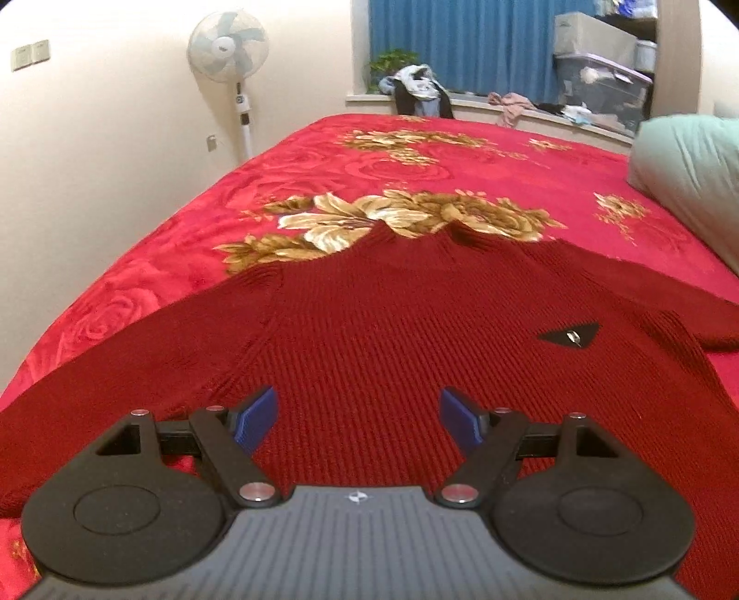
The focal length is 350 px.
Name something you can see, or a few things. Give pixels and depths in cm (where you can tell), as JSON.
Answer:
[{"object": "fan", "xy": [229, 46], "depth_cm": 124.3}, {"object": "plant", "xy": [393, 63], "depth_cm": 170.1}, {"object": "green pillow", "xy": [693, 170]}, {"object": "red floral blanket", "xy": [415, 156], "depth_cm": 75.9}]

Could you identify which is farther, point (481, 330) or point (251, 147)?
point (251, 147)

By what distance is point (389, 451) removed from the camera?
0.205m

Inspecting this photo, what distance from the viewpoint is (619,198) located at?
2.143 feet

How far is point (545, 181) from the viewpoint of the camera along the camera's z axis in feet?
2.212

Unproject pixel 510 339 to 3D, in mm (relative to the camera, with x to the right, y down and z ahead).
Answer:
(126, 26, 275)

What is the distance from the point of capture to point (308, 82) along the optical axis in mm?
1610

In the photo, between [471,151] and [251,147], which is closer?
[471,151]

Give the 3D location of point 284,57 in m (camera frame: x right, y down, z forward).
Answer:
(-0.430, -1.404, 1.507)

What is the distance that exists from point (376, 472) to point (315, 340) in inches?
4.48

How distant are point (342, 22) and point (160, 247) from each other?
175.7cm

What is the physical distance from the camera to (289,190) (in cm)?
58.1

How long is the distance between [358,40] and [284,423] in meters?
2.193

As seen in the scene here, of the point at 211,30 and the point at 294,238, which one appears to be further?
the point at 211,30

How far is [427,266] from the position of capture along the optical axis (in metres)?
0.351

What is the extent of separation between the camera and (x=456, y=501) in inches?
2.25

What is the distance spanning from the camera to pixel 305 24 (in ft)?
4.548

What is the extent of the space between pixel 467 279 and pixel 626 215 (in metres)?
0.562
